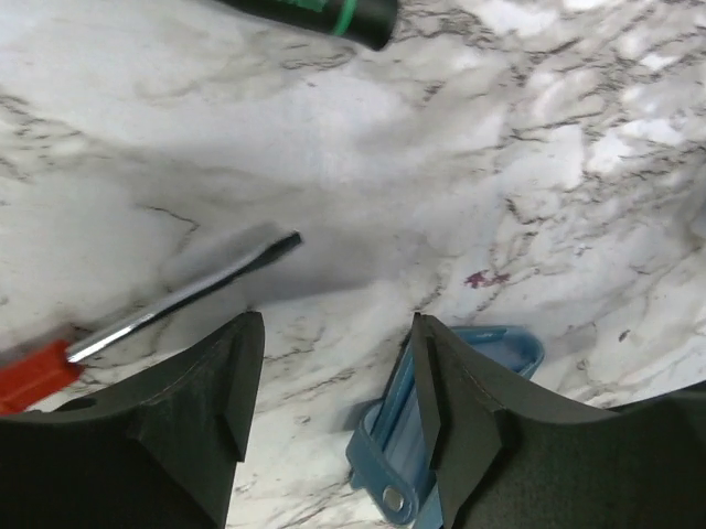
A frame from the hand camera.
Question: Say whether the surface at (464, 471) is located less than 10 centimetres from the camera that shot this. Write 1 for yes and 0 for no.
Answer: 1

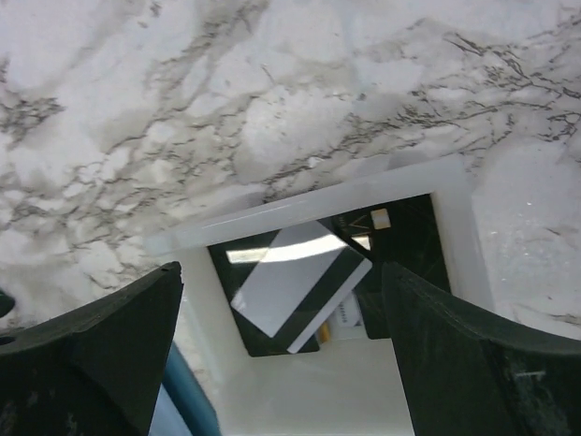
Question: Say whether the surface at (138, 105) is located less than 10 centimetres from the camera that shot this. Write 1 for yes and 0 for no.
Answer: 0

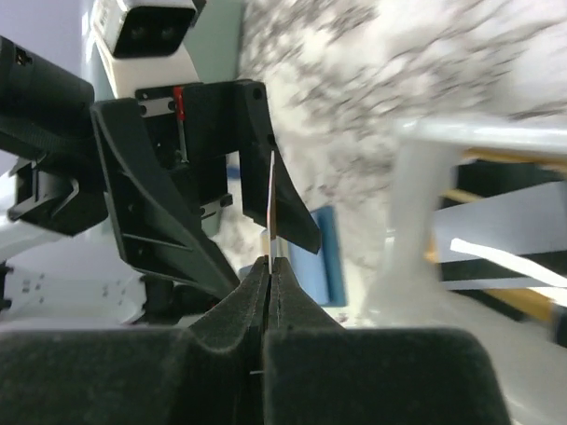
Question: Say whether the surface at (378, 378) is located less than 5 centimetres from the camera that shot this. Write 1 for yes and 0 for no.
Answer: 1

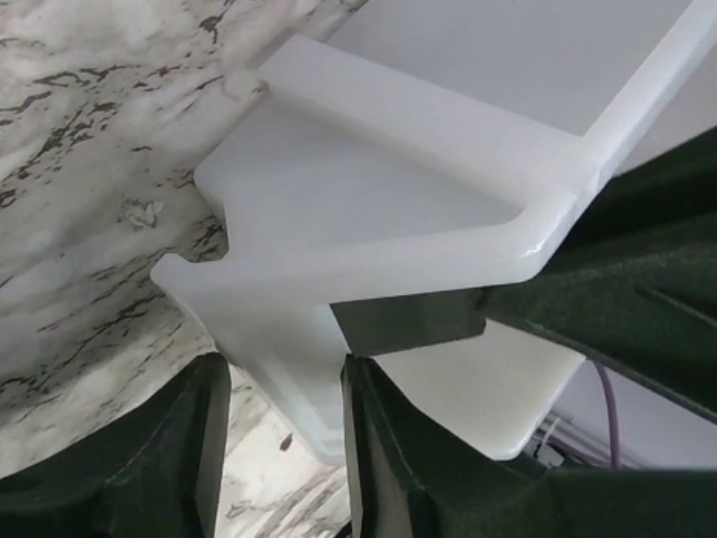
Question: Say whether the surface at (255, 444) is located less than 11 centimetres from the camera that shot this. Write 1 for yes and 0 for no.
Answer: 0

